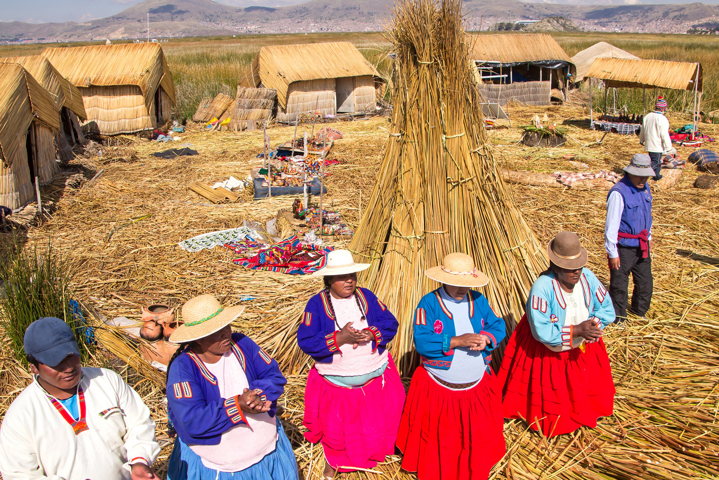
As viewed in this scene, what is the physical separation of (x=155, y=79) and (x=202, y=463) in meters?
14.4

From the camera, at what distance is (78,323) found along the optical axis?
3892 millimetres

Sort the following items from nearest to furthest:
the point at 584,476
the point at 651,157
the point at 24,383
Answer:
the point at 584,476
the point at 24,383
the point at 651,157

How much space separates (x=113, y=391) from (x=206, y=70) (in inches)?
749

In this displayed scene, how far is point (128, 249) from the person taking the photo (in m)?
6.18

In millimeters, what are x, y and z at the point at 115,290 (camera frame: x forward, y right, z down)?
(5082, -2519, 515)

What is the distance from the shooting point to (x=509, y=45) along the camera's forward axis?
17912 millimetres

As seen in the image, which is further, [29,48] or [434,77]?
[29,48]

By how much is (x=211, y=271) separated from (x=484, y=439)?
3.89 m

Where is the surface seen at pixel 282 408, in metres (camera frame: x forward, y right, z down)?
(3.23, -0.50, 1.11)

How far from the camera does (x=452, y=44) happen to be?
9.76 ft

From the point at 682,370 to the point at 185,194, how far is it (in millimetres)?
7605

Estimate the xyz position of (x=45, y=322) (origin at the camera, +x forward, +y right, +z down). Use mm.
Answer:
(1804, -1149, 300)

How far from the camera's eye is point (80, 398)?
74.7 inches

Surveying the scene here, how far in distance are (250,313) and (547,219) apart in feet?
13.6

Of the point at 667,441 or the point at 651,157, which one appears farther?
the point at 651,157

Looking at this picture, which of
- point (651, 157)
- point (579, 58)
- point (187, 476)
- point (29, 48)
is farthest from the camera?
point (29, 48)

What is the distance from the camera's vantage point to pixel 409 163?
318 centimetres

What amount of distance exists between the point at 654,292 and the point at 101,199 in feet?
26.5

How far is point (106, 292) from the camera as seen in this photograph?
5.01 m

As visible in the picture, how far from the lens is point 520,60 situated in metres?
17.7

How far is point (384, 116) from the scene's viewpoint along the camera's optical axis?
656 inches

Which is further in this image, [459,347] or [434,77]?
[434,77]
